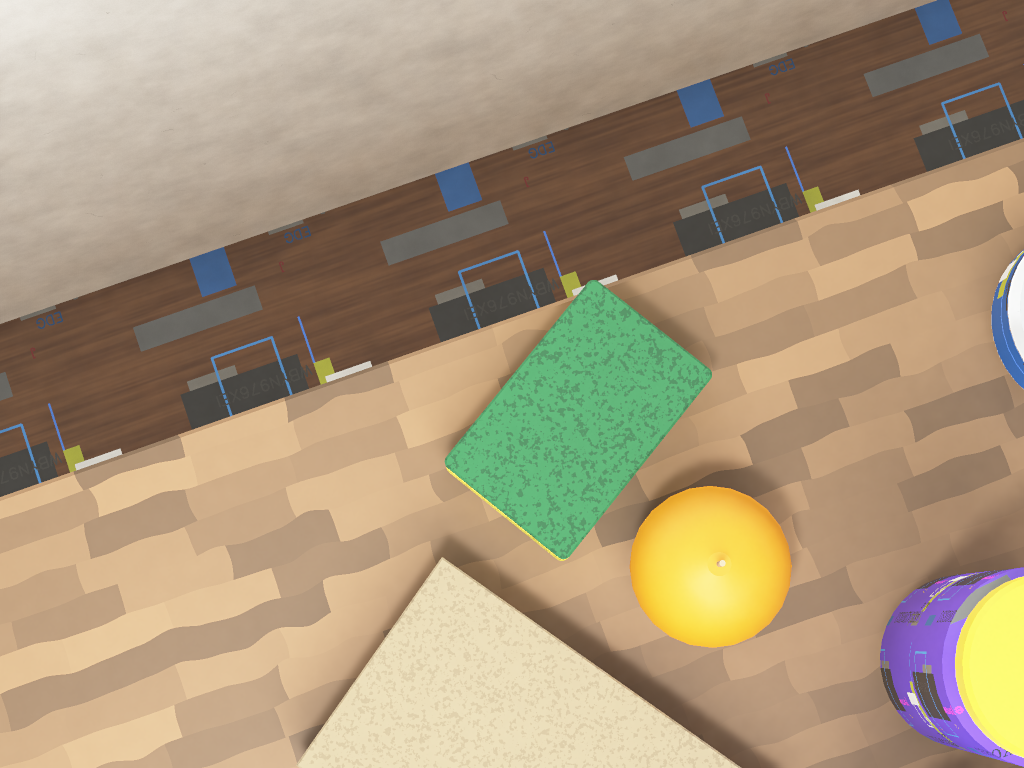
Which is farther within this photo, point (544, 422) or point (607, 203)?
point (607, 203)

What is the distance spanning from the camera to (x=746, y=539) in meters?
0.72

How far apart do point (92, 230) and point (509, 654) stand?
36.12 inches

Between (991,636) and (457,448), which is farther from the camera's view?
(457,448)

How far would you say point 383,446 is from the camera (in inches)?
30.95

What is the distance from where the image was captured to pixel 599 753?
2.404 ft

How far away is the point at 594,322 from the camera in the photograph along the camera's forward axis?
767 millimetres

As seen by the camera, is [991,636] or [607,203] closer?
[991,636]

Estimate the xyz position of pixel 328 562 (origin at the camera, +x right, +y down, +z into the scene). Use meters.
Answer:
(-0.082, 0.080, 0.779)

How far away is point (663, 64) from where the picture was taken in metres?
1.66

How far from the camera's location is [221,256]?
174.4 cm

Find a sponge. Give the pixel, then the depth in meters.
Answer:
(577, 420), 0.761 meters

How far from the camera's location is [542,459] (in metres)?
0.76

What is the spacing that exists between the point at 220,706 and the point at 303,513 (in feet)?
0.30

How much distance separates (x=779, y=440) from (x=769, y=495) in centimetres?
2.5

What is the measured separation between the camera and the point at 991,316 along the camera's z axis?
79.1 cm

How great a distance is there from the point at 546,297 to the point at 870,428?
0.97 metres

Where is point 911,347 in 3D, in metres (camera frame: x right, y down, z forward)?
(0.182, -0.017, 0.794)
